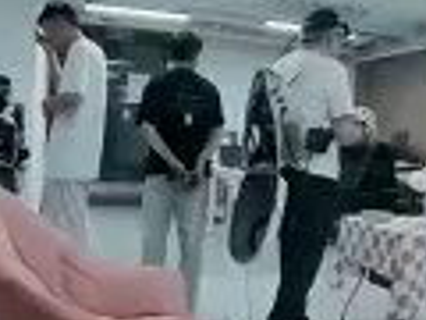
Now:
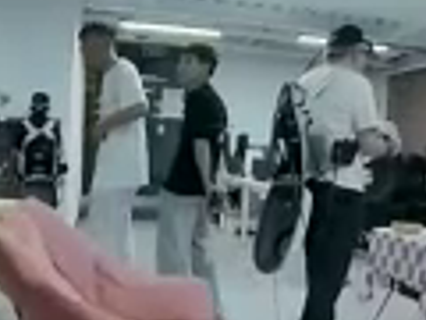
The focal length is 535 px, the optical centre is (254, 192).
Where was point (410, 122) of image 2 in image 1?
[378, 110]
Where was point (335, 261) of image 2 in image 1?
[307, 250]
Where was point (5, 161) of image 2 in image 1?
out of view
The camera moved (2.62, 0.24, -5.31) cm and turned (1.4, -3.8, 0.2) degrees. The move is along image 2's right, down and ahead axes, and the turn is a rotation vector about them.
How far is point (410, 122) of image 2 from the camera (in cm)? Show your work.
Same point in image 1: (378, 110)
Lens distortion: small
With the camera's turn undone = (378, 110) rotated by (-1.4, 3.8, -0.2) degrees = (415, 121)
Parallax in x = 415 - 410 = 5 px, too small to triangulate
Depth by eye: about 615.8 cm
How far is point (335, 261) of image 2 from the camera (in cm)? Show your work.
Same point in image 1: (307, 250)
Lens distortion: small
With the camera's turn undone = (307, 250) rotated by (-1.4, 3.8, -0.2) degrees = (344, 264)
Parallax in x = 344 - 335 = 9 px, too small to triangulate
Depth by eye: about 274.4 cm
